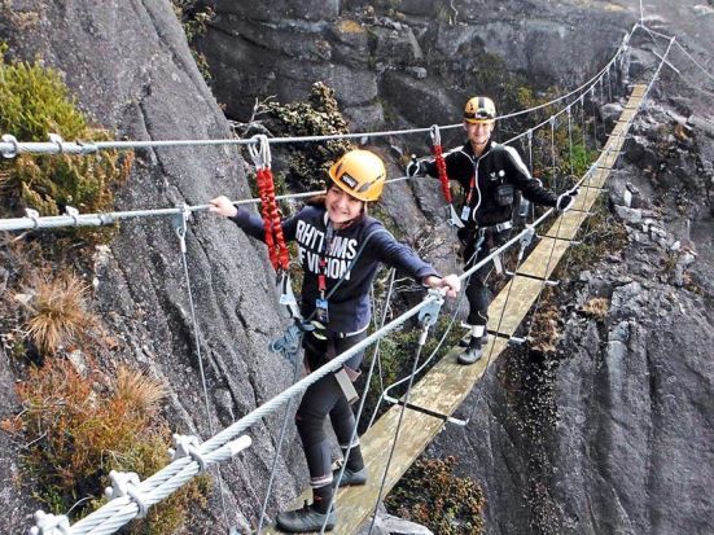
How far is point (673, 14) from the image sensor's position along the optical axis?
11.6 meters

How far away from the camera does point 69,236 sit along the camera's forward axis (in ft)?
11.5

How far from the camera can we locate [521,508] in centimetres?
664

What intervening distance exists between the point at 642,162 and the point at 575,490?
195 inches

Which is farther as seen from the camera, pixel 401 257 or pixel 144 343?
pixel 144 343

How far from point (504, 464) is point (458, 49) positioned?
6.91m

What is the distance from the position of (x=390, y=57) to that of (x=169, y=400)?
805 centimetres

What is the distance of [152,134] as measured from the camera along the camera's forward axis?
441 centimetres

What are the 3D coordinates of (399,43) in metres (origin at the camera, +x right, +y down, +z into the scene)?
(0.70, -3.69, 10.27)

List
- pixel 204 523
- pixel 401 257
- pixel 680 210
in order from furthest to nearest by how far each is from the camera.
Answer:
1. pixel 680 210
2. pixel 204 523
3. pixel 401 257

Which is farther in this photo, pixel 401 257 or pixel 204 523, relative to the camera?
pixel 204 523

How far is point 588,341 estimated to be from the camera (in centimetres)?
728

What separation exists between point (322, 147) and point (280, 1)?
3039mm

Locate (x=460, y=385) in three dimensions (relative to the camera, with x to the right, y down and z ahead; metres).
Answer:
(0.78, 0.89, 4.72)

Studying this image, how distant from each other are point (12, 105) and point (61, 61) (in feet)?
2.09

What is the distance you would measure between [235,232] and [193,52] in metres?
5.35

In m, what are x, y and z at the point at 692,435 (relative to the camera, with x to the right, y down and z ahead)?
(3.60, 1.81, 6.74)

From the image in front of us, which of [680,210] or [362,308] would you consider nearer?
[362,308]

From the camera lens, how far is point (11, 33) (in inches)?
149

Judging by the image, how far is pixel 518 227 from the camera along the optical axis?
9.24 metres

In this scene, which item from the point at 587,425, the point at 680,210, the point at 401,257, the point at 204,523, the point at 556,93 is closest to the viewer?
the point at 401,257

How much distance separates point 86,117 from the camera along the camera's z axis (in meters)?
3.93

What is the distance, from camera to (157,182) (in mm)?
4211
